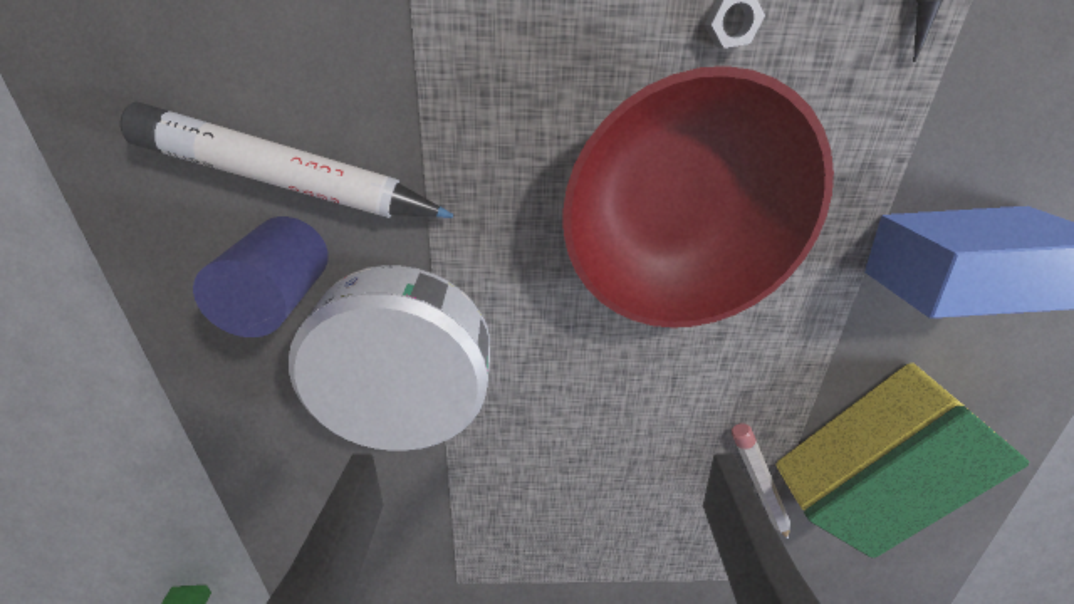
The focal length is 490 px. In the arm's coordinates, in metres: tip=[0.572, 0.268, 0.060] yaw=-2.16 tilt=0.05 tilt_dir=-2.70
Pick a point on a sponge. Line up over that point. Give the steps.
Sponge: pixel (896, 463)
Where the gripper would land: (531, 271)
Error right in the picture ~ 0.175 m
Error up in the picture ~ -0.087 m
Picture right, in the arm's axes = (cos(yaw), sin(yaw)) = (cos(-2.16), sin(-2.16)) = (-0.556, -0.831)
Picture up, in the arm's axes = (-sin(yaw), cos(yaw)) = (0.831, -0.556)
Move = error right * picture right + error up * picture up = 0.175 * (-0.556, -0.831) + (-0.087) * (0.831, -0.556) = (-0.170, -0.097) m
Goal = tip + move = (0.572, 0.268) + (-0.170, -0.097) = (0.402, 0.171) m
Length of the move = sqrt((-0.170)**2 + (-0.097)**2) = 0.196 m
Lined up already (within 0.02 m)? 0.196 >= 0.02, so no
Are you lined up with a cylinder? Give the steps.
Cylinder: pixel (260, 277)
Where the gripper would land: (531, 271)
Error right in the picture ~ -0.097 m
Error up in the picture ~ 0.022 m
Picture right, in the arm's axes = (cos(yaw), sin(yaw)) = (cos(-2.16), sin(-2.16)) = (-0.556, -0.831)
Picture up, in the arm's axes = (-sin(yaw), cos(yaw)) = (0.831, -0.556)
Move = error right * picture right + error up * picture up = -0.097 * (-0.556, -0.831) + 0.022 * (0.831, -0.556) = (0.072, 0.068) m
Goal = tip + move = (0.572, 0.268) + (0.072, 0.068) = (0.644, 0.336) m
Length of the move = sqrt(0.072**2 + 0.068**2) = 0.099 m
Lined up (within 0.02 m)? 0.099 >= 0.02, so no
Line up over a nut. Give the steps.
Nut: pixel (747, 27)
Where the gripper would land: (531, 271)
Error right in the picture ~ 0.078 m
Error up in the picture ~ 0.098 m
Picture right, in the arm's axes = (cos(yaw), sin(yaw)) = (cos(-2.16), sin(-2.16)) = (-0.556, -0.831)
Picture up, in the arm's axes = (-sin(yaw), cos(yaw)) = (0.831, -0.556)
Move = error right * picture right + error up * picture up = 0.078 * (-0.556, -0.831) + 0.098 * (0.831, -0.556) = (0.038, -0.119) m
Goal = tip + move = (0.572, 0.268) + (0.038, -0.119) = (0.610, 0.149) m
Length of the move = sqrt(0.038**2 + (-0.119)**2) = 0.125 m
Lined up already (within 0.02 m)? 0.125 >= 0.02, so no
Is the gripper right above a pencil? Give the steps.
Pencil: pixel (761, 477)
Where the gripper would land: (531, 271)
Error right in the picture ~ 0.130 m
Error up in the picture ~ -0.128 m
Picture right, in the arm's axes = (cos(yaw), sin(yaw)) = (cos(-2.16), sin(-2.16)) = (-0.556, -0.831)
Picture up, in the arm's axes = (-sin(yaw), cos(yaw)) = (0.831, -0.556)
Move = error right * picture right + error up * picture up = 0.130 * (-0.556, -0.831) + (-0.128) * (0.831, -0.556) = (-0.179, -0.037) m
Goal = tip + move = (0.572, 0.268) + (-0.179, -0.037) = (0.393, 0.231) m
Length of the move = sqrt((-0.179)**2 + (-0.037)**2) = 0.183 m
Lined up (within 0.02 m)? 0.183 >= 0.02, so no
